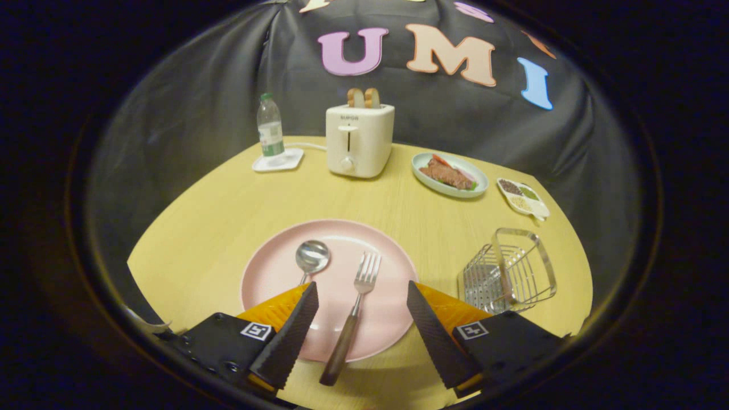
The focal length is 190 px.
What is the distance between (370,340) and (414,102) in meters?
0.793

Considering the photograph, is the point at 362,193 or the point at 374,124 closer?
the point at 374,124

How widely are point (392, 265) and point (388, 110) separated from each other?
14.57 inches

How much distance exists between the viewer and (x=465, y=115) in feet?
1.837

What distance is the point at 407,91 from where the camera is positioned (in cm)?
56.0

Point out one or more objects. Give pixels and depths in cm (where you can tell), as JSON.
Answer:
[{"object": "wire cutlery holder", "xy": [507, 274]}, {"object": "fork", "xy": [357, 295], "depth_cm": 20.3}, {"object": "spoon", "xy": [311, 256], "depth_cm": 23.2}, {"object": "small divided dish", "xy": [524, 197], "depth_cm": 38.6}, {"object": "water bottle", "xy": [270, 128]}, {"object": "white toaster", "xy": [359, 139], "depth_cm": 34.8}]

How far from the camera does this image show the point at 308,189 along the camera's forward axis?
382 mm

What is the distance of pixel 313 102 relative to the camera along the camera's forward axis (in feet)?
2.165

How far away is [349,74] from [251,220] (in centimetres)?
70.9

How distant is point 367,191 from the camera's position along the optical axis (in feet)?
1.279

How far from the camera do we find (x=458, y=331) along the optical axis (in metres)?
0.063

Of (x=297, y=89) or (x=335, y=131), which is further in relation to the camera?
(x=297, y=89)

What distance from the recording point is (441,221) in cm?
32.7

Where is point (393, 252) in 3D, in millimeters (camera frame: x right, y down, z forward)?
(33, 61, 241)

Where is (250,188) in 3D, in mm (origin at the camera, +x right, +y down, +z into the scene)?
(-282, -67, 381)

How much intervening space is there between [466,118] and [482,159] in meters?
0.216

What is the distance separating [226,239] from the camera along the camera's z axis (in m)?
0.254

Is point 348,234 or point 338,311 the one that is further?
point 348,234
